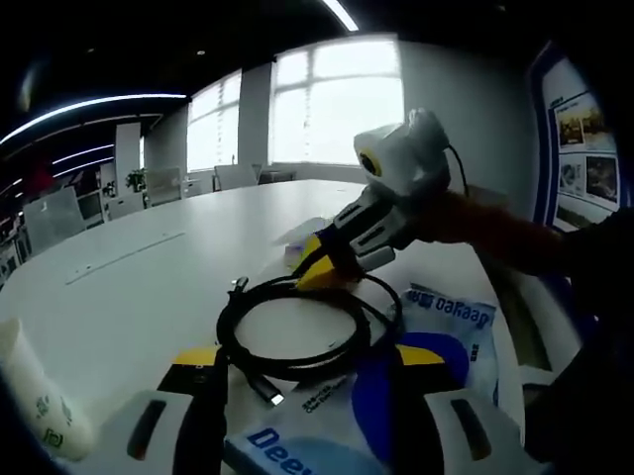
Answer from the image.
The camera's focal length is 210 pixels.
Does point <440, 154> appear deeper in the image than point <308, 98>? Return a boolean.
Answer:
False
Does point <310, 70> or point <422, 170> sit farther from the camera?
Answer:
point <310, 70>
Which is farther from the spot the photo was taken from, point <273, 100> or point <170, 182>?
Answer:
point <273, 100>
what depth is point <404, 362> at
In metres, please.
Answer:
0.08
